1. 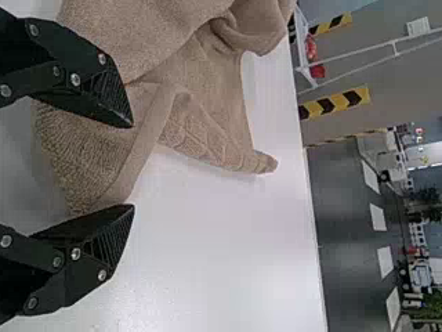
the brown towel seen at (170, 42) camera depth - 27.2 centimetres
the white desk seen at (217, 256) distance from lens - 29.6 centimetres
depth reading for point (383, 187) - 834.9 centimetres
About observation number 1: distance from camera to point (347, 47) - 211.4 centimetres
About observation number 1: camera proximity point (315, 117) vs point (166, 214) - point (166, 214)
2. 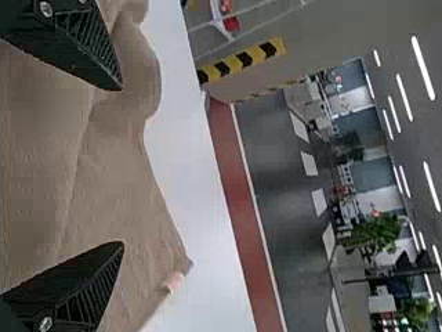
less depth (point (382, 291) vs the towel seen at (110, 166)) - the towel seen at (110, 166)
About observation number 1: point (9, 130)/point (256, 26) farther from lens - point (256, 26)
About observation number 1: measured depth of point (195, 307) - 25.8 centimetres
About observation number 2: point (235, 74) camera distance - 238.7 centimetres
